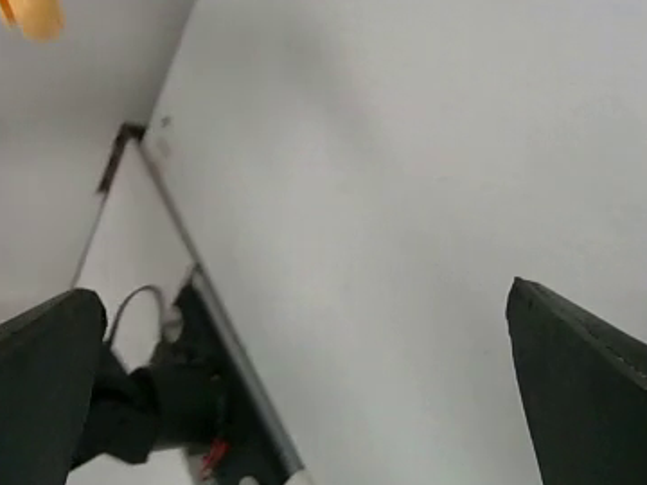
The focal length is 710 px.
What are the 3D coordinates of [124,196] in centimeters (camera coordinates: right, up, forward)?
(-20.2, 4.7, 72.5)

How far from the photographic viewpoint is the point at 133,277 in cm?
69.8

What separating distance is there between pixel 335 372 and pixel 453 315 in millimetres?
106

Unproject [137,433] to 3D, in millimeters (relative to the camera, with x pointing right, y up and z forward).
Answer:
(-126, -129, 486)

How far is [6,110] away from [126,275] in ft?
0.635

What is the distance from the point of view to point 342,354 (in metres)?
0.444

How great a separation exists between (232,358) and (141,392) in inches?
2.83

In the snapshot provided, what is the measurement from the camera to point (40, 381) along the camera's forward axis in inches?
4.67

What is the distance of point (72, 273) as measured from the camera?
2.738 ft

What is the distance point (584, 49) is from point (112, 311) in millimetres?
560

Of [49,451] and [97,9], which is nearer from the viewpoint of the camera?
[49,451]

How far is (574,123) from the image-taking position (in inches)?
12.56

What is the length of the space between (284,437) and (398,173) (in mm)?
202

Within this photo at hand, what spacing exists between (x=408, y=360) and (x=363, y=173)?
116 millimetres

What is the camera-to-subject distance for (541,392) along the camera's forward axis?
0.421ft

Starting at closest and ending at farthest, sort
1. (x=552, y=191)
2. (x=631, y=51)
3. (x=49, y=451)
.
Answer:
(x=49, y=451) < (x=631, y=51) < (x=552, y=191)

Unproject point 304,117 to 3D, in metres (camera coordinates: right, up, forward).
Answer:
(-0.013, 0.086, 0.486)

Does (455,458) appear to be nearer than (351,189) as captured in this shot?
Yes

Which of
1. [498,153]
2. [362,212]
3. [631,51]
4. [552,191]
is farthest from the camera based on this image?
[362,212]

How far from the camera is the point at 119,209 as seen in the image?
2.416 ft

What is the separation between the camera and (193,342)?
58.7 cm

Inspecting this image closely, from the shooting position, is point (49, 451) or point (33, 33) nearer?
point (49, 451)

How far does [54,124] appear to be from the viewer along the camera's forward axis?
69.2 centimetres
